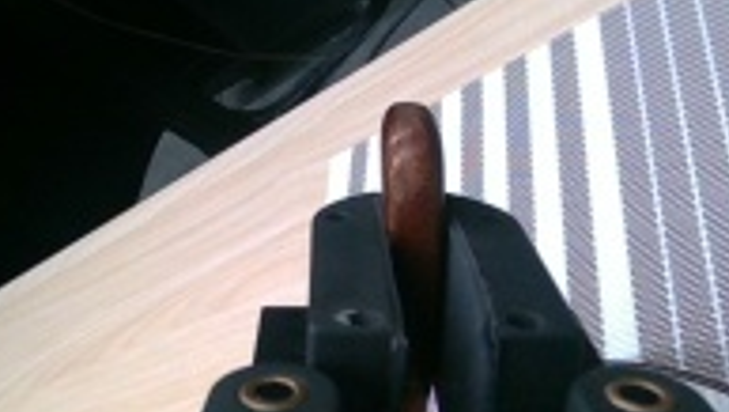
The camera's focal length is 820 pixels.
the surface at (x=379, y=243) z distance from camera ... 9.3 centimeters
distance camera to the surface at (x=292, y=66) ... 171.6 centimeters
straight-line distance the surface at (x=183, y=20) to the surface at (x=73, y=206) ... 41.4 centimeters
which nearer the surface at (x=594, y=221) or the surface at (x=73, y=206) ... the surface at (x=594, y=221)
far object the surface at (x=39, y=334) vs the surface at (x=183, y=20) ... the surface at (x=183, y=20)
